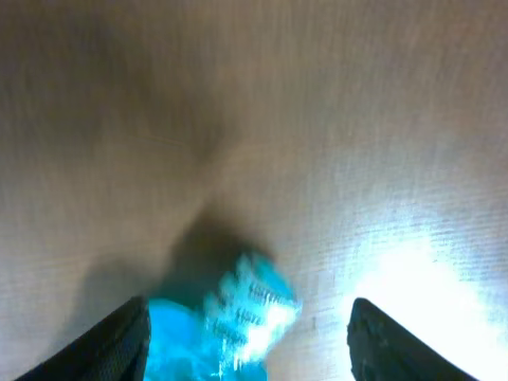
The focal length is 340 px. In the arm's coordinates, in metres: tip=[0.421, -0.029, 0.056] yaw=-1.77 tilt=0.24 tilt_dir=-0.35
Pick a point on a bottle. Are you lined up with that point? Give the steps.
Bottle: pixel (212, 343)
Going straight down, the gripper lands at: (243, 239)
Error right in the image: about -0.012 m
Error up in the image: about -0.035 m
Image right, in the arm's axes = (cos(yaw), sin(yaw)) = (cos(-1.77), sin(-1.77)) = (-0.198, -0.980)
Image up, in the arm's axes = (-sin(yaw), cos(yaw)) = (0.980, -0.198)
Move = error right * image right + error up * image up = -0.012 * (-0.198, -0.980) + (-0.035) * (0.980, -0.198) = (-0.032, 0.019) m
New position = tip + move = (0.421, -0.029) + (-0.032, 0.019) = (0.389, -0.010) m
Length of the move = sqrt((-0.032)^2 + 0.019^2) = 0.037 m
Lined up (within 0.02 m)? 0.037 >= 0.02, so no
